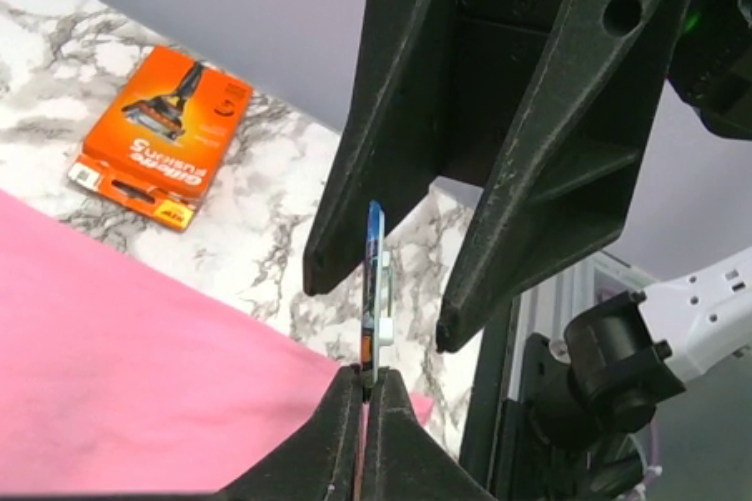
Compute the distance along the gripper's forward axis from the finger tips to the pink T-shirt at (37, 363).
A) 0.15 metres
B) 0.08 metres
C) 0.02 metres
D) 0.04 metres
A
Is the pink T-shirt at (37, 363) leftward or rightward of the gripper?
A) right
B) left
B
